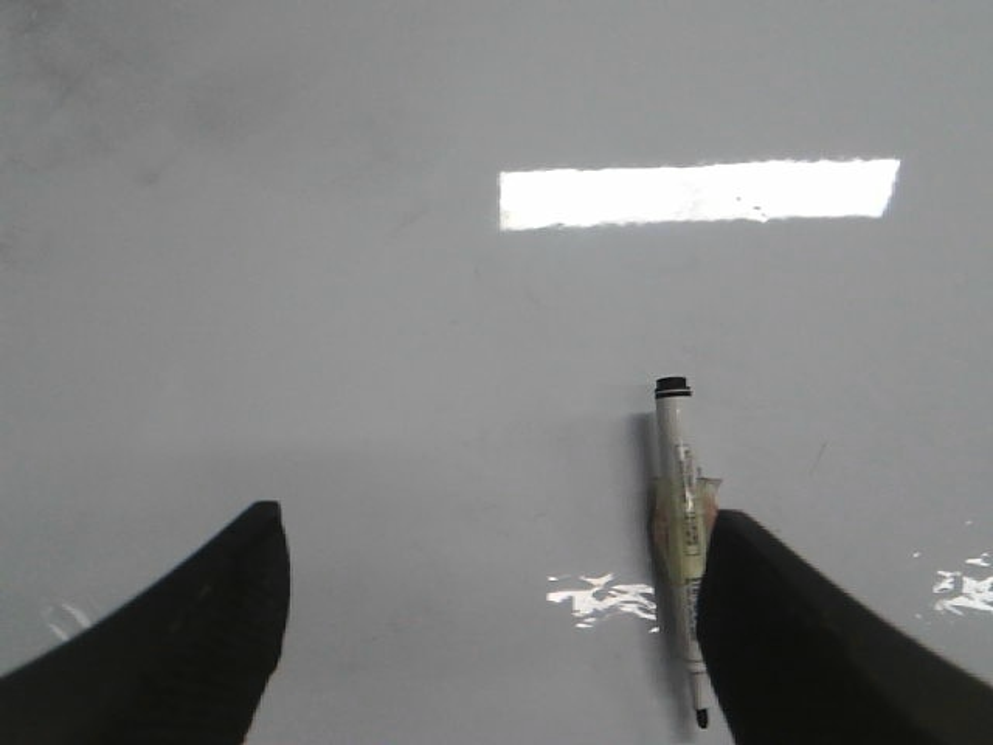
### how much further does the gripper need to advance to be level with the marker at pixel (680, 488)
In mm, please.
Around 177 millimetres

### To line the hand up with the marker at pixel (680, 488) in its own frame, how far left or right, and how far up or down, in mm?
78 millimetres to the right, 96 millimetres down

